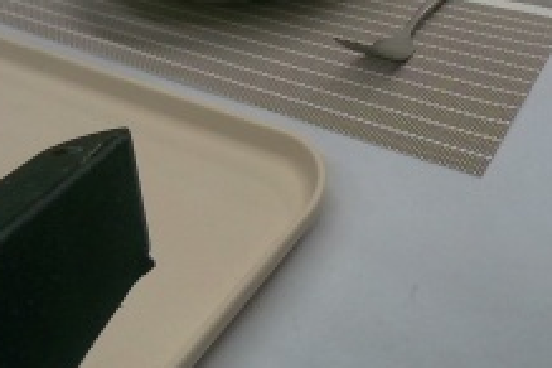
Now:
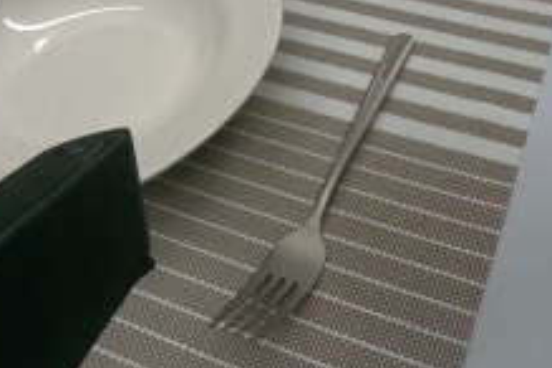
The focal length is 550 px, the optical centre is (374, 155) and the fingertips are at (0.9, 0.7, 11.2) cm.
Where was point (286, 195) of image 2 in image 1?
[382, 23]
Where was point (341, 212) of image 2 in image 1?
[426, 34]
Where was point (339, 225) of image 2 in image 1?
[423, 38]
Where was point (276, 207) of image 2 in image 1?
[374, 28]
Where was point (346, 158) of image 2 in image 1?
[428, 9]
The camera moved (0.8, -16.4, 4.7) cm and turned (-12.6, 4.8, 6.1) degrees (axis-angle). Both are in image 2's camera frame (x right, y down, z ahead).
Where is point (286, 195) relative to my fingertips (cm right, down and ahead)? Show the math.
In image 1: (382, 23)
Lens distortion: small
Without the rotation = (382, 23) rotated by (12.6, -4.8, -6.1) degrees = (312, -113)
Shift in y = -113 − 195 = -308 px
Pixels from centre = -113 − 155 = -268 px
Depth = (focal length × move down − pixels from centre × move ahead) / shift = (550 × (-16.4) − (-268) × 4.7) / (-308) = (-9020 − (-1259.6)) / (-308) = -7760.4 / (-308) = 25.2 cm
Right of the camera = (x − centre x) × depth / focal length = (286 − 374) × 25.2 / 550 = -4.0 cm
Down from the camera = (y − centre y) × depth / focal length = (195 − 155) × 25.2 / 550 = 1.8 cm
Offset = (right, down, depth) − fingertips = (-4.0, 1.8, 25.2) − (0.9, 0.7, 11.2) = (-4.9, 1.1, 14.0) cm
Would the fingertips close on that exact spot? no
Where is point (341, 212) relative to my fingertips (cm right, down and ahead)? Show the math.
In image 1: (426, 34)
Lens distortion: small
Without the rotation = (426, 34) rotated by (12.6, -4.8, -6.1) degrees = (361, -104)
Shift in y = -104 − 212 = -316 px
Pixels from centre = -104 − 155 = -259 px
Depth = (focal length × move down − pixels from centre × move ahead) / shift = (550 × (-16.4) − (-259) × 4.7) / (-316) = (-9020 − (-1217.3)) / (-316) = -7802.7 / (-316) = 24.7 cm
Right of the camera = (x − centre x) × depth / focal length = (341 − 374) × 24.7 / 550 = -1.5 cm
Down from the camera = (y − centre y) × depth / focal length = (212 − 155) × 24.7 / 550 = 2.6 cm
Offset = (right, down, depth) − fingertips = (-1.5, 2.6, 24.7) − (0.9, 0.7, 11.2) = (-2.4, 1.9, 13.5) cm
Would the fingertips close on that exact spot? no
